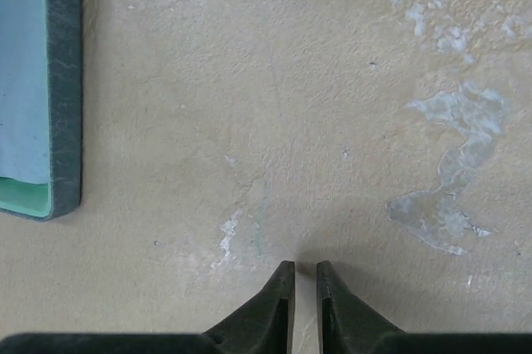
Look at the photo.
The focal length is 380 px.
Ignoring sideways offset, the case @ x=38, y=100 is ahead of the fingertips along the tool axis by 6 cm.
Relative to the end effector, the pale blue cloth @ x=19, y=80 falls on the left.
Depth-wise, along the approach, the pale blue cloth @ x=19, y=80 lies in front of the fingers by 6 cm.
